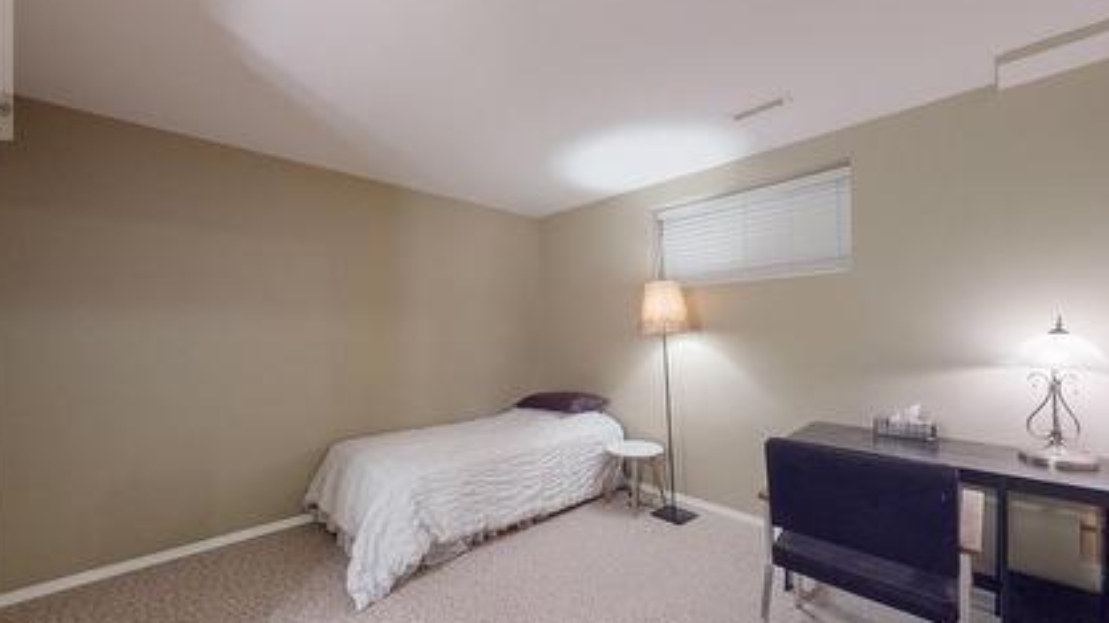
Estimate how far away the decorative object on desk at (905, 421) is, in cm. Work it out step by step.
Opposite edges: (873, 420), (938, 427)
Actual size ≈ 31.0 cm
Size in the image = √((938 − 873)² + (427 − 420)²) = 65 px
Focal length ≈ 460 px
Depth = focal length × actual size / size in the image = 460 × 31.0 / 65 = 219.4 cm
